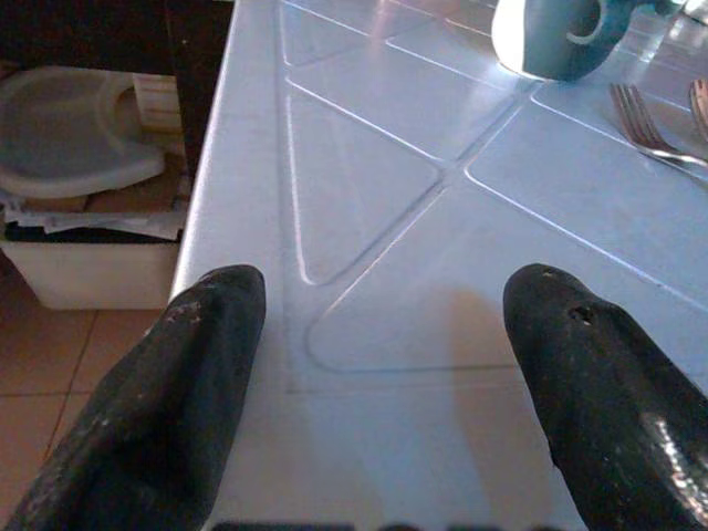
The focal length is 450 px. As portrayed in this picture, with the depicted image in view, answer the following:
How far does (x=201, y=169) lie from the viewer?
14.8 centimetres

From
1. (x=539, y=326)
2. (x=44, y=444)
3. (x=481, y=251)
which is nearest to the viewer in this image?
(x=539, y=326)

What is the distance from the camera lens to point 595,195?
0.18 meters

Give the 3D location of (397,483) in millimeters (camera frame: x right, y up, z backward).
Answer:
(8, -42, -85)

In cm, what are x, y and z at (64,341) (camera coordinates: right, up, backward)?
(-53.9, -14.1, -82.5)

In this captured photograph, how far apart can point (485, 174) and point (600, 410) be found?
0.409 feet

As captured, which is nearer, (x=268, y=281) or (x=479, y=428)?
(x=479, y=428)

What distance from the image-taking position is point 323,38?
0.26 metres

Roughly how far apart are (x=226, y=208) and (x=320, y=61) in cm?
12.8

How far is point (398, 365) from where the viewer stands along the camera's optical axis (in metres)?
0.10

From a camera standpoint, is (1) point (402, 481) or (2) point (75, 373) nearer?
(1) point (402, 481)

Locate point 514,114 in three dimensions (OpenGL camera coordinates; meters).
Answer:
(0.078, 0.074, -0.223)

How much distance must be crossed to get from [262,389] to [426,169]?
0.11m

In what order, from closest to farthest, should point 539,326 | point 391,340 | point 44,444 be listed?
point 539,326 → point 391,340 → point 44,444

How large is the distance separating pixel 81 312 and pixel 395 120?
33.96 inches

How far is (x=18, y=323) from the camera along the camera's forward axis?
840 millimetres

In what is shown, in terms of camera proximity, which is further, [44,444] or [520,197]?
[44,444]

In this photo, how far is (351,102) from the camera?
0.20 meters

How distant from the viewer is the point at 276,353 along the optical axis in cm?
10.3

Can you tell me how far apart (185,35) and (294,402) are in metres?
0.39

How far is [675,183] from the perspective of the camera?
0.20m

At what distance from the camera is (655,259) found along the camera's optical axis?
0.494 ft

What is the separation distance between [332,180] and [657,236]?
0.389 feet
